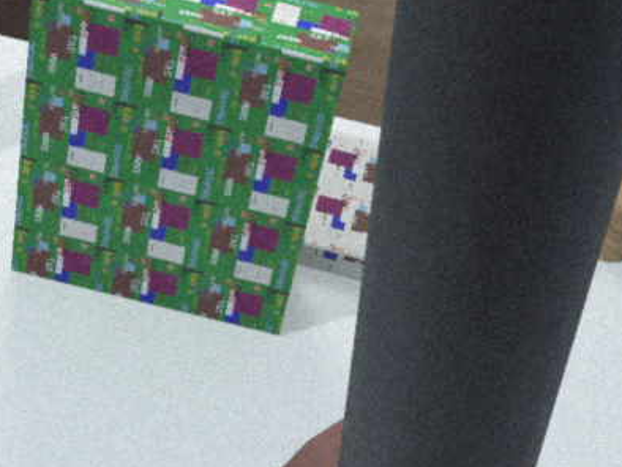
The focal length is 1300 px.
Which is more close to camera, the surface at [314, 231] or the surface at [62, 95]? surface at [62, 95]
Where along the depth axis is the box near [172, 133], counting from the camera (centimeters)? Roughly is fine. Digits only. 71
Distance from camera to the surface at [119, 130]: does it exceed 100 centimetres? nope
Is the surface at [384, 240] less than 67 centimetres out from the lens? yep
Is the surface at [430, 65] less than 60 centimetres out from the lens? yep
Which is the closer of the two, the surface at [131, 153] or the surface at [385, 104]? surface at [385, 104]
